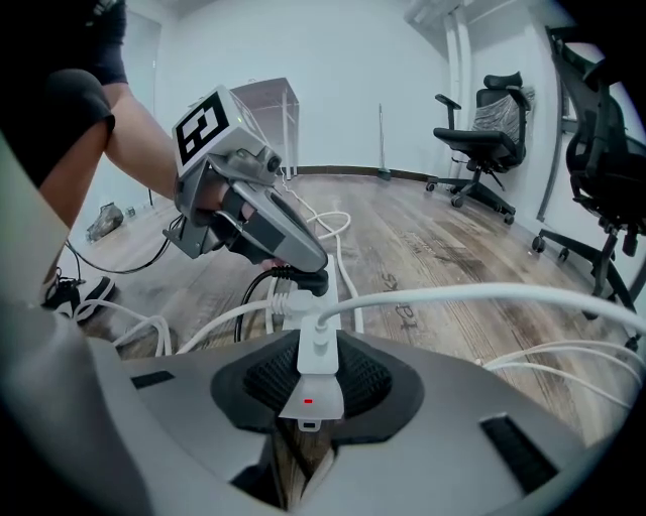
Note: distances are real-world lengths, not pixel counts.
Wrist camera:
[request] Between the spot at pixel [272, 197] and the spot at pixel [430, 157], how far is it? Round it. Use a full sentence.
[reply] Measured in 3D, the distance from the spot at pixel [430, 157] to the spot at pixel [272, 197] is 214 centimetres.
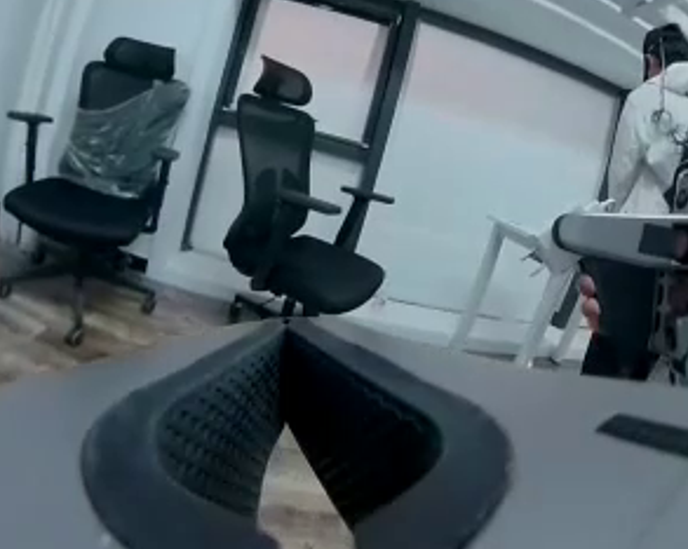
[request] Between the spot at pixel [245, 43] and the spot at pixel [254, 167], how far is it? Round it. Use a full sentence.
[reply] Measured in 3D, the distance from the spot at pixel [254, 167] to the spot at pixel [245, 43] is 96 centimetres.
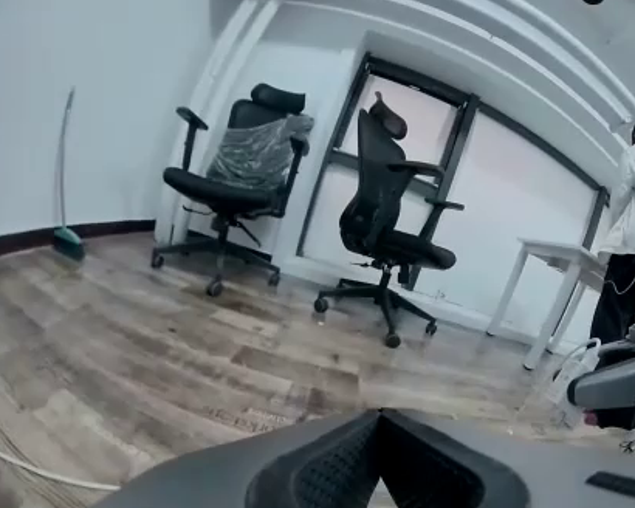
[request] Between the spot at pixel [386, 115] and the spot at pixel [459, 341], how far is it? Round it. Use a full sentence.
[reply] Measured in 3D, the distance from the spot at pixel [459, 341] to the spot at pixel [386, 115] is 148 centimetres.
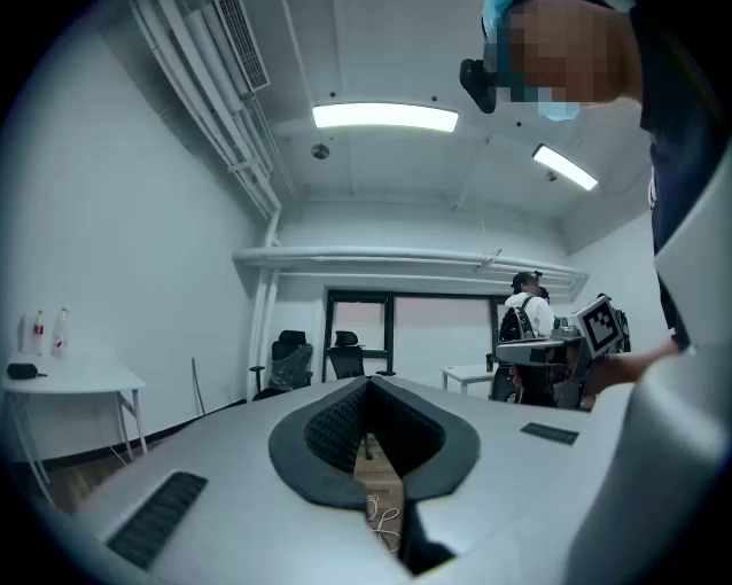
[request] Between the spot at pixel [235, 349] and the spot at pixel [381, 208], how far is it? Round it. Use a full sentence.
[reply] Measured in 3D, the distance from the spot at pixel [381, 208] to the spot at pixel [235, 349] is 300 centimetres.
